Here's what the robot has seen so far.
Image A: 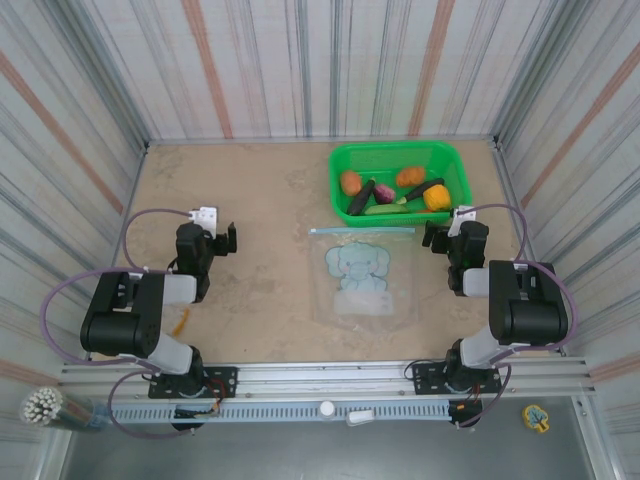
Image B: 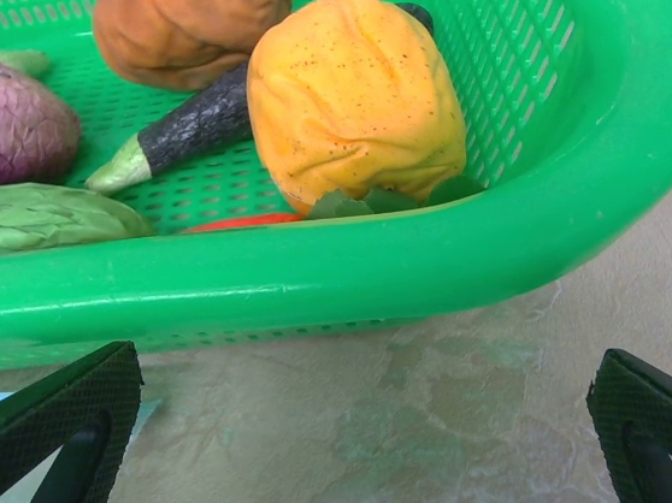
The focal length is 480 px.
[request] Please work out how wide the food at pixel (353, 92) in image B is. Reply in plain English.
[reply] 6.5 cm wide.
